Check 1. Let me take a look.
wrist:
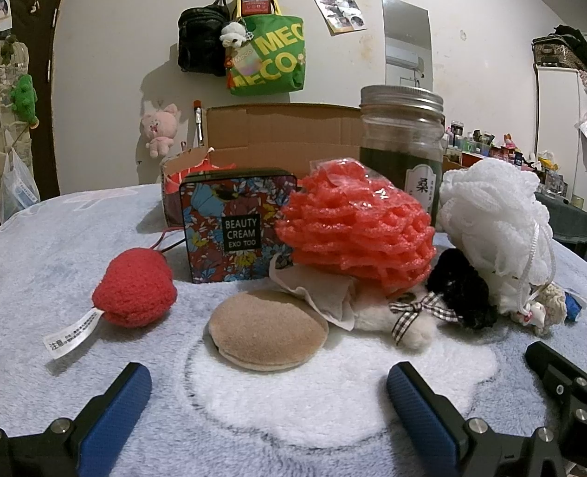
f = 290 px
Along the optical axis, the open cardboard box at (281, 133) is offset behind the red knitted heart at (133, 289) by 14.3 inches.
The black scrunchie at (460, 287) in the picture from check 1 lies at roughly 5.2 inches from the camera.
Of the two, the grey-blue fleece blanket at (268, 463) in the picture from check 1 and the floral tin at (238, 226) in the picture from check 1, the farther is the floral tin.
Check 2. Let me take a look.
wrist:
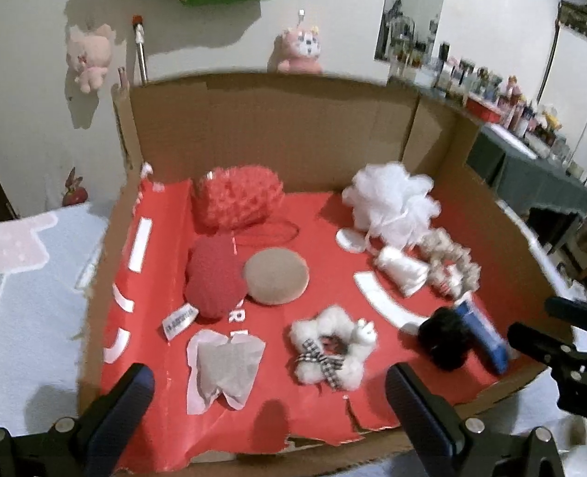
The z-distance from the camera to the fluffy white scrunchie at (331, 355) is 6.8 inches.
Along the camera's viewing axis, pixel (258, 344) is 6.5 inches out.
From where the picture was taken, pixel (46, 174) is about 36.0 inches away.
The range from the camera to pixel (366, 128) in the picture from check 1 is 6.8 inches.
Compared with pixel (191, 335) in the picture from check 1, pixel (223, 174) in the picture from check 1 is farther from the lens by 1.8 inches.
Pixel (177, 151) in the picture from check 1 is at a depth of 48.9 inches.
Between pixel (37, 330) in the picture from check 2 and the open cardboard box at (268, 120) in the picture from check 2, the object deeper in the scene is the open cardboard box at (268, 120) in the picture from check 2.
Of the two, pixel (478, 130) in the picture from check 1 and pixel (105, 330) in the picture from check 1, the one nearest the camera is pixel (105, 330) in the picture from check 1.
